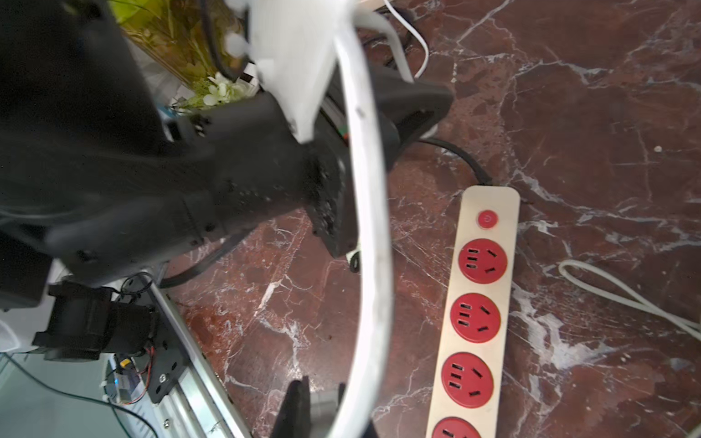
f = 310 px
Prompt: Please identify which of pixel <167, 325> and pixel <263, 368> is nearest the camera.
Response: pixel <263, 368>

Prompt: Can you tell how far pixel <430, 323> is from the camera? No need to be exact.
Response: 301 mm

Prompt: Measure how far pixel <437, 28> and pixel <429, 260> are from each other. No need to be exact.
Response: 292 mm

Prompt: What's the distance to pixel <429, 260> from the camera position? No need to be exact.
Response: 323 mm

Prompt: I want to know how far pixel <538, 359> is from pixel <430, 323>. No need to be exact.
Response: 85 mm

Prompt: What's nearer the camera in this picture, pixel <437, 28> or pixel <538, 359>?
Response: pixel <538, 359>

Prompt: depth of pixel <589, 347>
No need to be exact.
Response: 256 mm

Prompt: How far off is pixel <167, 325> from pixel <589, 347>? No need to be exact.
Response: 476 mm

